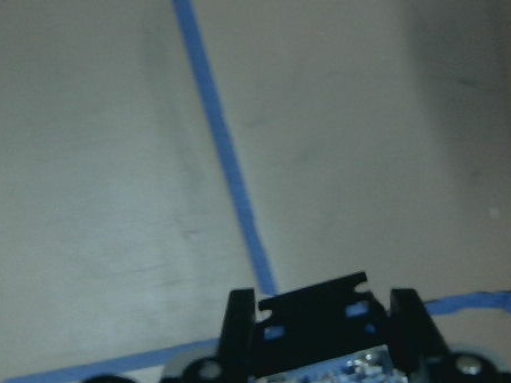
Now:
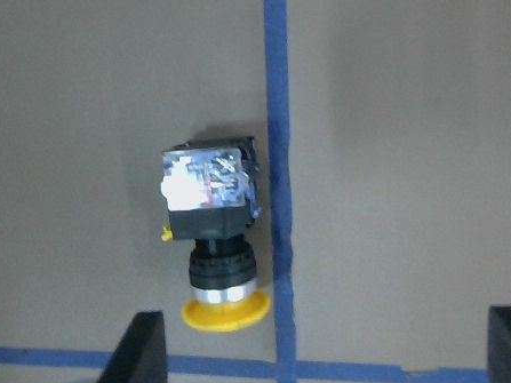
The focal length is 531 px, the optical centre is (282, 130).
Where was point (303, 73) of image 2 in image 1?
out of view
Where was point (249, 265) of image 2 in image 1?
out of view
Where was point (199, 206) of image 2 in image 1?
out of view
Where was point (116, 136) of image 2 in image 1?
out of view
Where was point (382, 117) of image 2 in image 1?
out of view
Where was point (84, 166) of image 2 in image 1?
out of view
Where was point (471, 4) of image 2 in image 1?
out of view
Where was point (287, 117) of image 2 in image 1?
out of view
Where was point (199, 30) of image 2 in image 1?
out of view
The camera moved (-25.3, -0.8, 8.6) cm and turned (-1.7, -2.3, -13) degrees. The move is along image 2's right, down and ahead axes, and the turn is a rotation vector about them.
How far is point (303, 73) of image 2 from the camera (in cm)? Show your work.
Match in image 1: out of view, so can't triangulate
Depth ≈ 22.6 cm
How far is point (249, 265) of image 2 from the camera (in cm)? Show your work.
Match in image 1: out of view, so can't triangulate
Depth ≈ 22.0 cm
